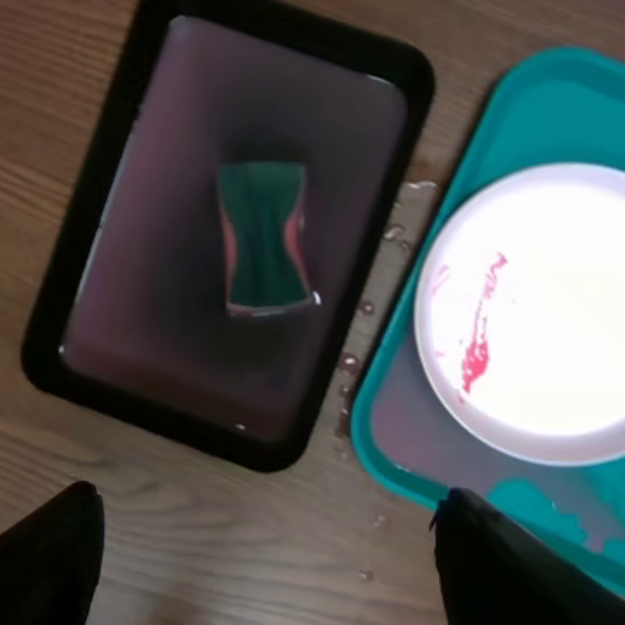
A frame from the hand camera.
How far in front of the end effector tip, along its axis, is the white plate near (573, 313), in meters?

about 0.259 meters

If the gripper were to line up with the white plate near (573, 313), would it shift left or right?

right

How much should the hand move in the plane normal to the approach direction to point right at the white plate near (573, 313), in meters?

right 0.196 meters / down 0.088 meters

